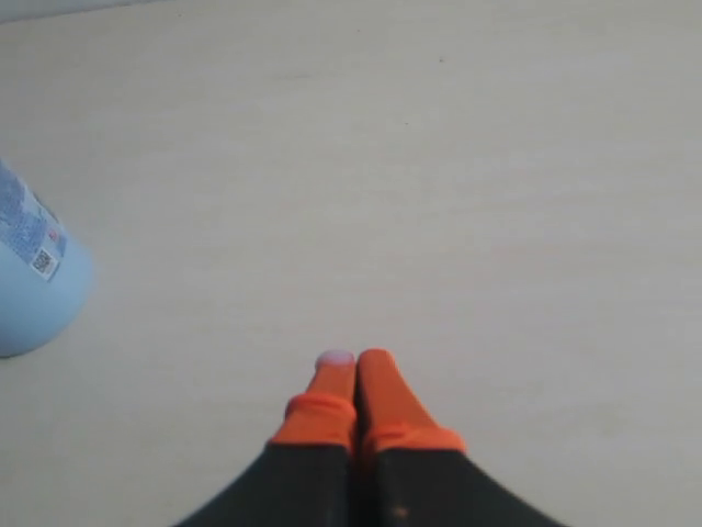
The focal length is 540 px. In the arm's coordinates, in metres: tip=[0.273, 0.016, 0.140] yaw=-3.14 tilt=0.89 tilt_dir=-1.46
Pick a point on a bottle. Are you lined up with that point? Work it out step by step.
Bottle: at (45, 266)
Where the gripper would land, going straight down: (387, 485)
Error right in the image ≈ -0.183 m
Error up in the image ≈ 0.105 m
Image right, in the arm's axes = (cos(yaw), sin(yaw)) = (cos(-3.14), sin(-3.14)) = (-1.000, -0.002)
Image up, in the arm's axes = (-sin(yaw), cos(yaw)) = (0.002, -1.000)
Move = error right × image right + error up × image up = -0.183 × (-1.000, -0.002) + 0.105 × (0.002, -1.000) = (0.183, -0.105) m
Goal = tip + move = (0.273, 0.016) + (0.183, -0.105) = (0.456, -0.089) m
Distance to move = √(0.183² + (-0.105)²) = 0.211 m
Lined up (within 0.02 m)? 0.211 ≥ 0.02, so no
